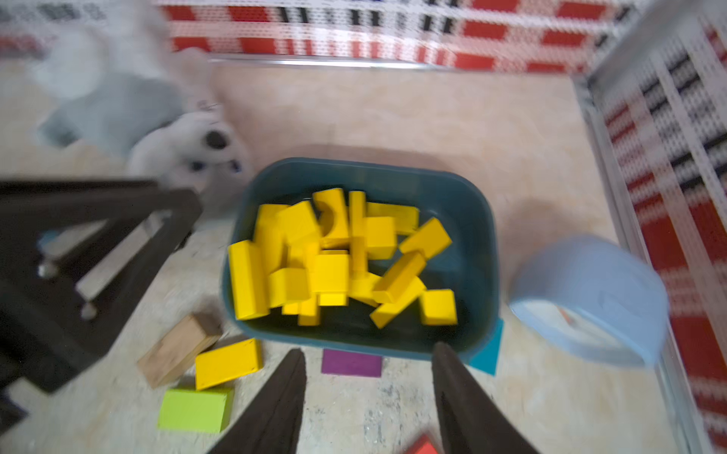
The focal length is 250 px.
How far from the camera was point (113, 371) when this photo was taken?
0.259 m

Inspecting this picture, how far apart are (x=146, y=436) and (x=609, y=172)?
614 mm

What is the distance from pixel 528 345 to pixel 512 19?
0.410 metres

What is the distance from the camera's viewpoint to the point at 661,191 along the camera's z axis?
0.341 m

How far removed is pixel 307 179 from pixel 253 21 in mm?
300

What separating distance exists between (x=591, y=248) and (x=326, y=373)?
258 millimetres

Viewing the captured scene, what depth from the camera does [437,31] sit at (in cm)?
39.6

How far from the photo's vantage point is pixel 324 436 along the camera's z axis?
0.242 metres

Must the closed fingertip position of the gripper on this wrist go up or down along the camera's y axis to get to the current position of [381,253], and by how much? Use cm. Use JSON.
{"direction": "up", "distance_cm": 2.2}

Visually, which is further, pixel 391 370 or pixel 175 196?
pixel 391 370

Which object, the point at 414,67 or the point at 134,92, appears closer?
the point at 134,92

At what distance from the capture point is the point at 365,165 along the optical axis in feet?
0.865

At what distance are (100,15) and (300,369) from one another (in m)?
0.373

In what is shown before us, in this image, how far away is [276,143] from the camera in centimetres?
35.1

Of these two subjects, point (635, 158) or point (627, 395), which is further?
point (635, 158)

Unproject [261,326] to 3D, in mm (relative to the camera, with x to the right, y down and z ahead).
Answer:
(-92, 84, 223)

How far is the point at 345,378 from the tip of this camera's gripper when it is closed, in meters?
0.191

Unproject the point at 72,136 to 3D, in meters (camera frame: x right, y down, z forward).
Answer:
(-0.347, -0.095, 0.299)

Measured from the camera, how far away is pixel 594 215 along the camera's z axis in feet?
1.043

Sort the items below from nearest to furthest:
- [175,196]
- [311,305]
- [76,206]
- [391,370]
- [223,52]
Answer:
[76,206] < [175,196] < [311,305] < [391,370] < [223,52]

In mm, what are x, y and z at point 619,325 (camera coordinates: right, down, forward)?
(185, 70, 185)

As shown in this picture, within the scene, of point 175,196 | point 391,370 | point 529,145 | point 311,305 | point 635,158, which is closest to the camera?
point 175,196

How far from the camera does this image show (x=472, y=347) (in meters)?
0.208

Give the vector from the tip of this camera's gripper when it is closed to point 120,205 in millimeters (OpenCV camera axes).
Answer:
(-109, -58, 16)

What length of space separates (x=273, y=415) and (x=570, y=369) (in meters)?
0.317

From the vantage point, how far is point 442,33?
39.8cm

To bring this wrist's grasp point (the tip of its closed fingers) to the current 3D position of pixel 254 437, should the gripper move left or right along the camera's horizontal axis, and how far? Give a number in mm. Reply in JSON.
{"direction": "left", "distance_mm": 27}
